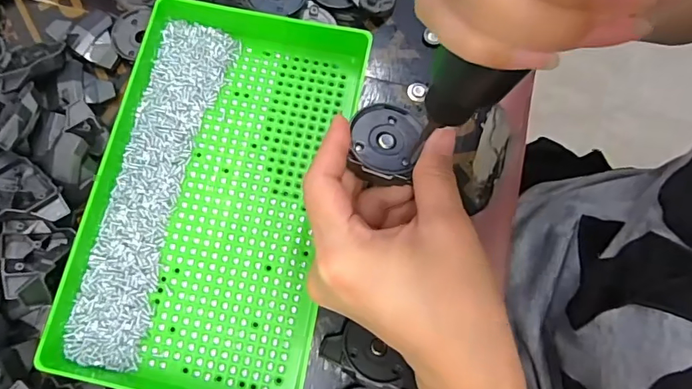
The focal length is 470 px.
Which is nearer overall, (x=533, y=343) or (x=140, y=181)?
(x=140, y=181)

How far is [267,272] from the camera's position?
0.955 feet

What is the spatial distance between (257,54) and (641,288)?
0.875 ft

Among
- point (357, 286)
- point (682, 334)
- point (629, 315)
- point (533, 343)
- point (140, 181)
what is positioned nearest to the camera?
point (357, 286)

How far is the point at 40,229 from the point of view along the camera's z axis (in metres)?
0.282

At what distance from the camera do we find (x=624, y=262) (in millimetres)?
275

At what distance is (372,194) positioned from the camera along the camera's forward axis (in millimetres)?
259

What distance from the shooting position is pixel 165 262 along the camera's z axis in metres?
0.285

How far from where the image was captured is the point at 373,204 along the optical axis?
258 mm

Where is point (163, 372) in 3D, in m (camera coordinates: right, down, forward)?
(-0.110, 0.107, 0.272)

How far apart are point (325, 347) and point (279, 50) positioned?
20.2 cm

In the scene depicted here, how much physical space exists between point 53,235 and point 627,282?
0.339 metres

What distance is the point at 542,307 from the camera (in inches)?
13.79

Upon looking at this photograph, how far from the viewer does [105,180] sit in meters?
0.281

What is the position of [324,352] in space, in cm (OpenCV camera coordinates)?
(-1.4, 9.4, 28.0)

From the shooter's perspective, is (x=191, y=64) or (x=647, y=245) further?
(x=191, y=64)

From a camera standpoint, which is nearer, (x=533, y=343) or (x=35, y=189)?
(x=35, y=189)

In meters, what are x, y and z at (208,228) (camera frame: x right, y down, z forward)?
(-0.089, 0.022, 0.293)

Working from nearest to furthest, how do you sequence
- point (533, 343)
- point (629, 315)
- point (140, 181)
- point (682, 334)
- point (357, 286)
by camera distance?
1. point (357, 286)
2. point (682, 334)
3. point (629, 315)
4. point (140, 181)
5. point (533, 343)

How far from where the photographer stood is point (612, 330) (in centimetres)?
26.5

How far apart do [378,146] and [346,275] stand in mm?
79

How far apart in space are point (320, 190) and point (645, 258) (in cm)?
17.3

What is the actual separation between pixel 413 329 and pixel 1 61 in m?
0.334
